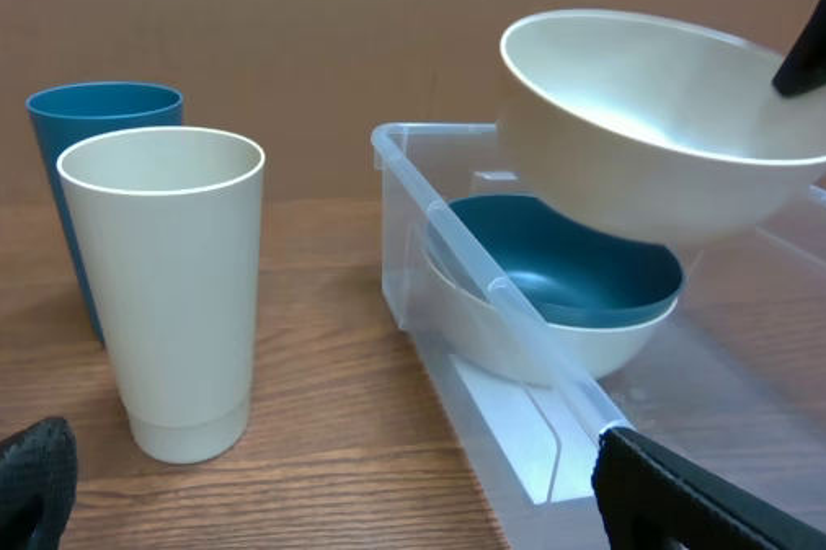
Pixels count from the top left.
- Relative to the gripper's fingertips, which is farther away, the container at (735, 389) or the blue cup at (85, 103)?
- The container.
- Which way along the image's horizontal axis does the container at (735, 389) need to go to meet the blue bowl at (596, 279)? Reply with left or right.
- Left.
- If only the gripper can move, must it move right to line up with the white bowl at (629, 77)? Answer yes or no.
- Yes.
- On screen, is the blue cup positioned down or up compared with the blue bowl at (596, 279)?
- Up.
- Quick check: if the gripper pushes 16 centimetres straight ahead, do the fingertips stop short of the white bowl at (629, 77)? Answer yes or no.
- Yes.
- down or up in the image to bring the gripper closer to the white bowl at (629, 77)?
- Up.
- If the gripper were moved 19 centimetres forward, would its fingertips stop short of the blue bowl at (596, 279)? Answer yes or no.
- Yes.
